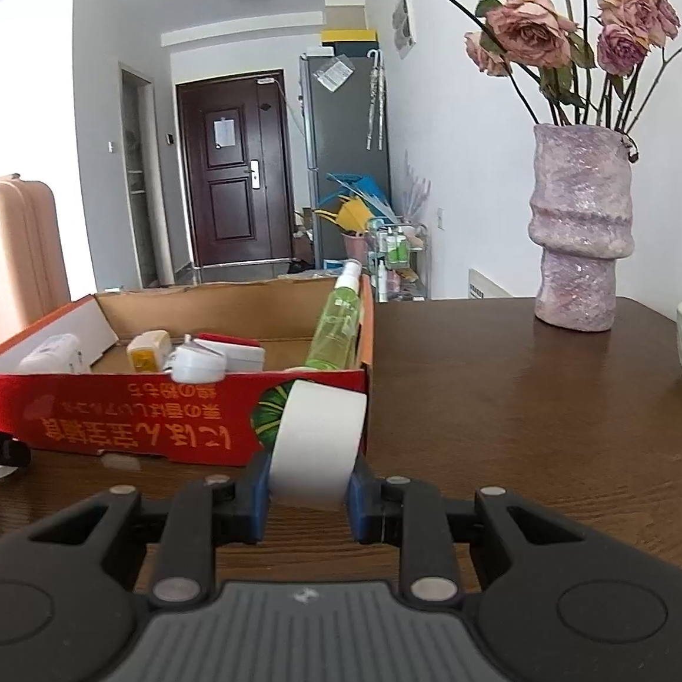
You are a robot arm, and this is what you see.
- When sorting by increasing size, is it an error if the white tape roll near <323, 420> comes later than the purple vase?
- yes
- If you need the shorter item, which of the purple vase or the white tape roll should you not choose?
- the purple vase
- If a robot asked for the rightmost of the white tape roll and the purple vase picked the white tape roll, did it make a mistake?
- yes
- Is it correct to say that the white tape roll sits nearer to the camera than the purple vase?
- yes
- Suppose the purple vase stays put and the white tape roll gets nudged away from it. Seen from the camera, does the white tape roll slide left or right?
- left
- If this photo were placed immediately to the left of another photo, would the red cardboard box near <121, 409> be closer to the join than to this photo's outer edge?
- no
